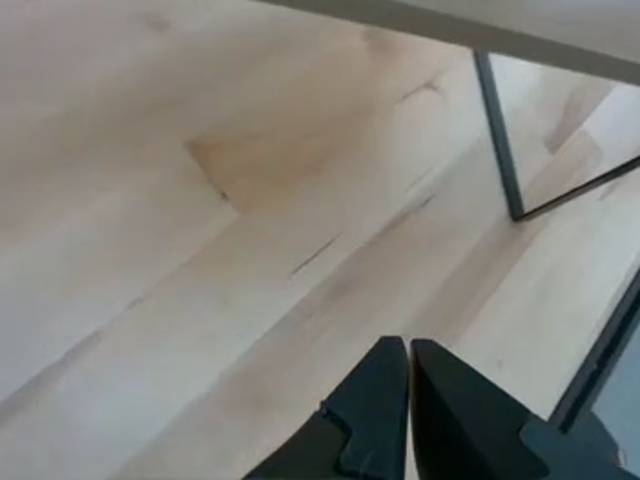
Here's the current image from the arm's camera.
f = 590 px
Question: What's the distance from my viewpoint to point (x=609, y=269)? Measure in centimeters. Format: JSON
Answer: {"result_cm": 37.3}

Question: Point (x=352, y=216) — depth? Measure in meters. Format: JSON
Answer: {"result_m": 0.302}

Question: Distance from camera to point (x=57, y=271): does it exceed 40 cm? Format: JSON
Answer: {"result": false}

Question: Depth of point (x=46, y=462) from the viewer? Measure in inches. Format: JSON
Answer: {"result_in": 8.4}

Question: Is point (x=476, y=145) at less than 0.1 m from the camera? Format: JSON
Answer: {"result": false}

